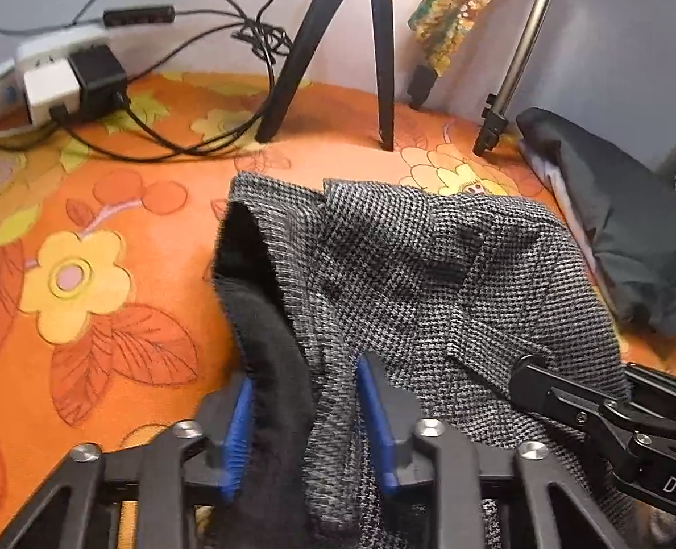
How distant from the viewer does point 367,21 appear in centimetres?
28.0

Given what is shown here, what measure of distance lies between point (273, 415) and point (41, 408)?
10.3 centimetres

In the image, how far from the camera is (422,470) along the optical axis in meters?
0.071

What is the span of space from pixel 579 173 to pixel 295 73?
0.899 feet

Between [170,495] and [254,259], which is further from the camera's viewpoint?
[254,259]

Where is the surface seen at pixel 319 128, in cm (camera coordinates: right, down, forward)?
(-1.4, -12.1, 27.0)

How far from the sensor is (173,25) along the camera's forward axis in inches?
9.11

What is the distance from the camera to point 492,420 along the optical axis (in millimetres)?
130

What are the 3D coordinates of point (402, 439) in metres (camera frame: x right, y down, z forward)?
(0.016, 0.040, 0.078)

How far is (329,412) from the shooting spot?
0.362ft

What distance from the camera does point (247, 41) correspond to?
21.5 cm

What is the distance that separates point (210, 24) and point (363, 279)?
0.944ft

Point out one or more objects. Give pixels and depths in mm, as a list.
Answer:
- houndstooth pants (430, 259): 139 mm
- orange floral bedsheet (32, 265): 133 mm

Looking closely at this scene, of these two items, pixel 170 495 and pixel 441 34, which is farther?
pixel 441 34

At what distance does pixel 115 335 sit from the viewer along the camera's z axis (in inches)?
5.11

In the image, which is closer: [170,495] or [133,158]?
[170,495]

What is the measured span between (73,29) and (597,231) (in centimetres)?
49.9

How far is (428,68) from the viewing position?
31.6 cm
